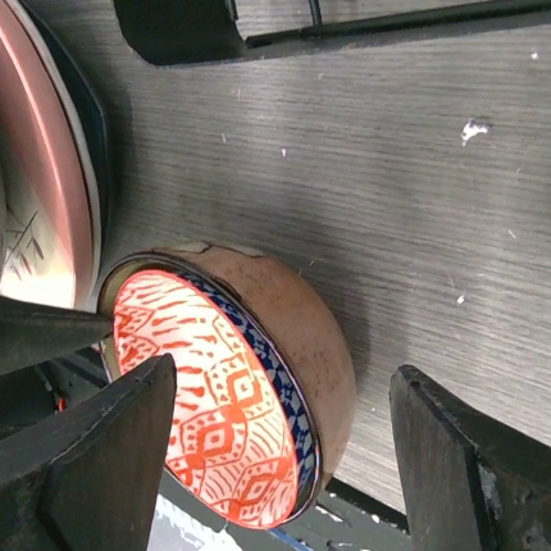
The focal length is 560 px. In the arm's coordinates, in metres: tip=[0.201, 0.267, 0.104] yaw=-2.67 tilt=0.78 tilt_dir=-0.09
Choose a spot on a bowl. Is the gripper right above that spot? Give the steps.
Bowl: pixel (267, 345)
Where the gripper would land: (437, 267)
Offset right in the image ~ -0.027 m
Offset up in the image ~ -0.014 m
Image right, in the arm's axes = (cos(yaw), sin(yaw)) = (cos(-2.67), sin(-2.67)) = (-0.891, -0.454)
Image up, in the arm's axes = (-sin(yaw), cos(yaw)) = (0.454, -0.891)
Move = offset right * image right + offset up * image up = -0.027 * (-0.891, -0.454) + (-0.014) * (0.454, -0.891) = (0.018, 0.025) m
Target = tip + move = (0.201, 0.267) + (0.018, 0.025) = (0.219, 0.292) m
Distance to move = sqrt(0.018**2 + 0.025**2) = 0.031 m
Lined up (within 0.02 m)? 0.031 >= 0.02, so no
